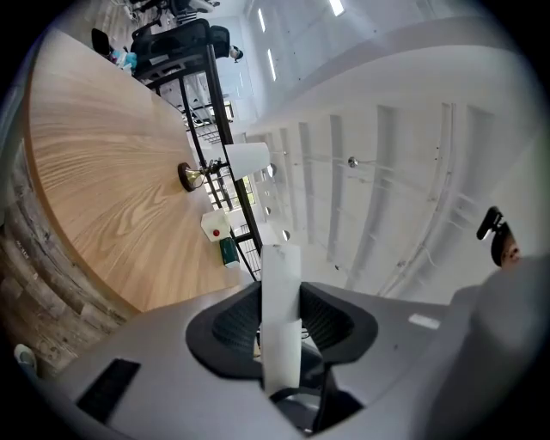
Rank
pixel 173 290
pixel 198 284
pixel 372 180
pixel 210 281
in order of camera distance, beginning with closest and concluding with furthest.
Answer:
pixel 173 290 < pixel 198 284 < pixel 210 281 < pixel 372 180

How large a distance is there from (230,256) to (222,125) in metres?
0.85

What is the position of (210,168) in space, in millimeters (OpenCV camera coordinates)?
(-289, -225, 511)

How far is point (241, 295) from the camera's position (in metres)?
0.08

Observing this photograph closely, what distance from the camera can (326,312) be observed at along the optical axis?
0.208 ft

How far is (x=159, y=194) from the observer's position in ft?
0.93

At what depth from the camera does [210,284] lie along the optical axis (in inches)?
17.06

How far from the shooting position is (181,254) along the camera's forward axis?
1.052ft

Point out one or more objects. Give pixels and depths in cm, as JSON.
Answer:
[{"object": "pack", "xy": [280, 317], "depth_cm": 8.7}]

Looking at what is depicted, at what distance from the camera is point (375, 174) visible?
2215 mm

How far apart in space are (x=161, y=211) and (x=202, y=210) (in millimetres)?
357

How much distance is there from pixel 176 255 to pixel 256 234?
96.6 centimetres

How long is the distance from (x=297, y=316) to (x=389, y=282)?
3932mm

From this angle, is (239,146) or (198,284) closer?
(198,284)

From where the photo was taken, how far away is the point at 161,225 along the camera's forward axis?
265 mm

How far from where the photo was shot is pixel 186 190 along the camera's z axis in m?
0.49

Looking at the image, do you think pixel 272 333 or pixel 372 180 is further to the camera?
pixel 372 180

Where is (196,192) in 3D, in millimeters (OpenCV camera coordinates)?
(-420, -142, 606)
